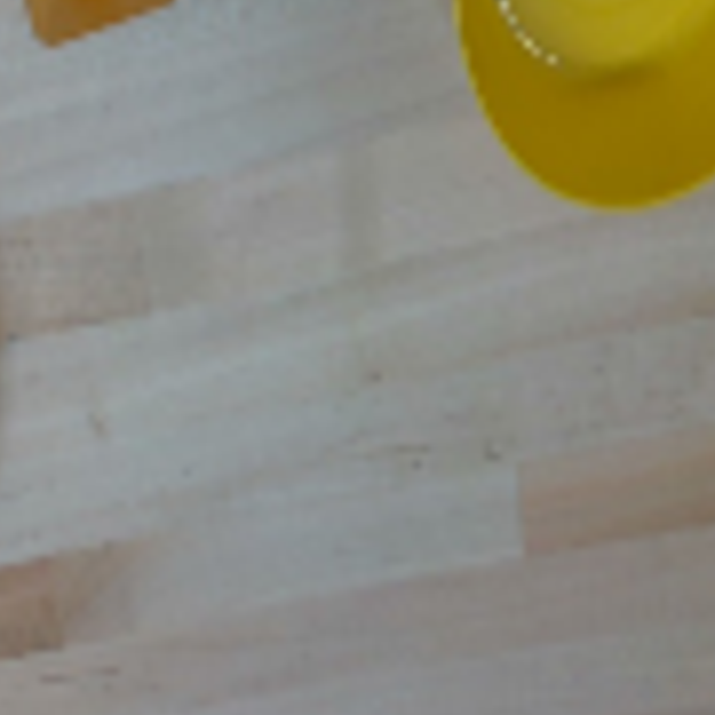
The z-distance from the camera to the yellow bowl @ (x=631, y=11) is 12 inches.
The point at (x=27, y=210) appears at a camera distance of 13 inches.
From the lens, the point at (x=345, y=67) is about 12 inches away.
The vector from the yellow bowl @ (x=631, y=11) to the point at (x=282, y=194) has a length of 5 inches.
